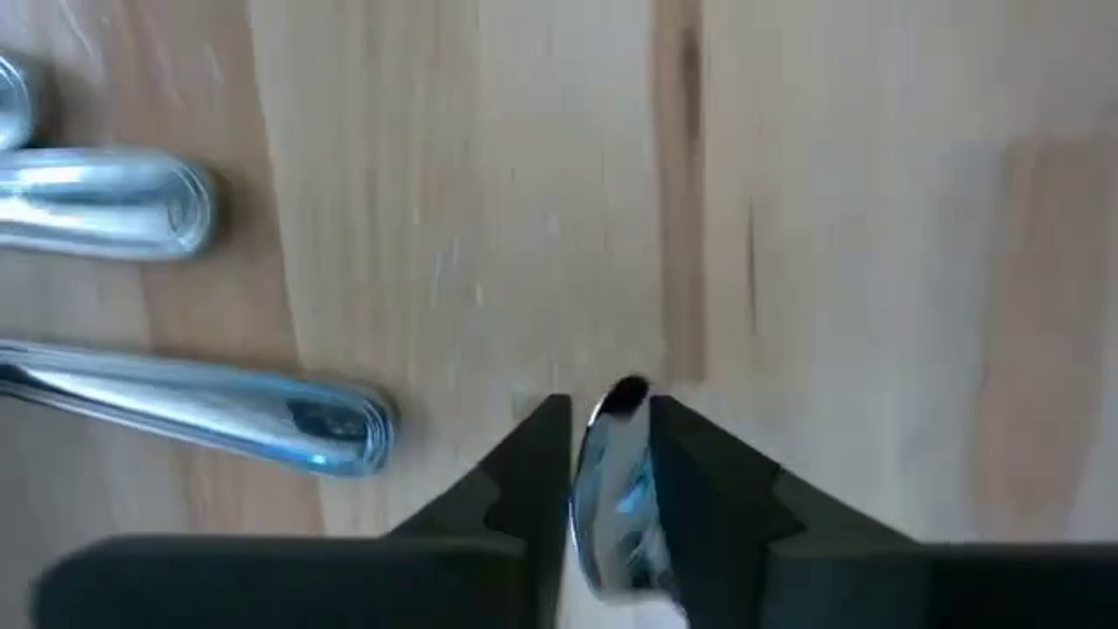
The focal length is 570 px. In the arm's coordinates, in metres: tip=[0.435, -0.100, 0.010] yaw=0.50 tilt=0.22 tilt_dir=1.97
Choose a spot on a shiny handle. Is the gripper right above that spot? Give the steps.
Shiny handle: at (304, 425)
Where the gripper would land: (611, 406)
Gap right in the picture ~ -0.066 m
Gap up in the picture ~ -0.006 m
Picture right, in the arm's axes = (cos(yaw), sin(yaw)) = (cos(0.50), sin(0.50)) = (0.878, 0.479)
Picture up, in the arm's axes = (-sin(yaw), cos(yaw)) = (-0.479, 0.878)
Move = gap right * picture right + gap up * picture up = -0.066 * (0.878, 0.479) + (-0.006) * (-0.479, 0.878) = (-0.055, -0.037) m
New position = tip + move = (0.435, -0.100) + (-0.055, -0.037) = (0.380, -0.137) m
Length of the move = sqrt((-0.055)**2 + (-0.037)**2) = 0.066 m
Lined up (within 0.02 m)? 0.066 >= 0.02, so no
